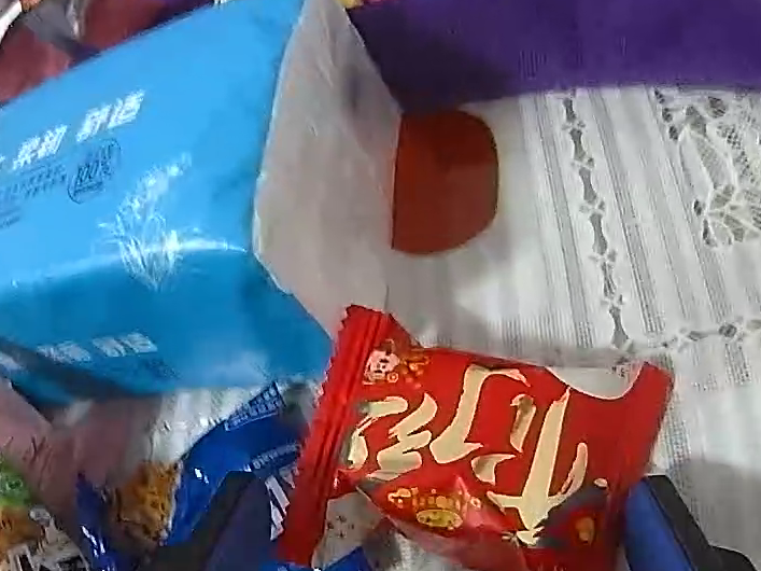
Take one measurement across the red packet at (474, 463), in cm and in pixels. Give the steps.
Physical size ~ 5.9 cm
Edge pixels: (314, 418), (622, 505)
Size in pixels = sqrt((622 - 314)**2 + (505 - 418)**2) = 320 px
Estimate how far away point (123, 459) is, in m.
0.17
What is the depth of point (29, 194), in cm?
13.9
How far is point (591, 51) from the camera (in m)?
0.17
